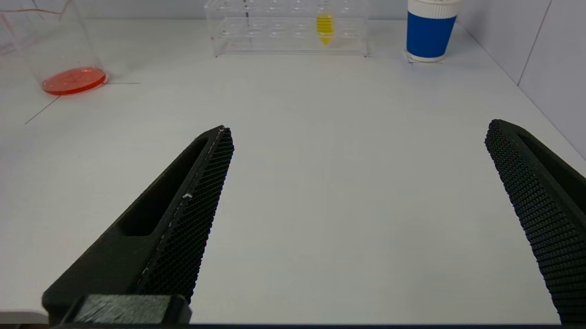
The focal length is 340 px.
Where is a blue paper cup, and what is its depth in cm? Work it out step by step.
Pixel: (433, 14)
Endpoints: (407, 23), (453, 25)
Size in the image = √((453 - 407)² + (25 - 23)²) = 46 px
Actual size ≈ 6.3 cm
Distance = focal length × actual size / size in the image = 340 × 6.3 / 46 = 46.6 cm
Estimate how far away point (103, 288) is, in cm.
6.4
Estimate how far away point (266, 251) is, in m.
0.248
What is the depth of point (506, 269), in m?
0.238
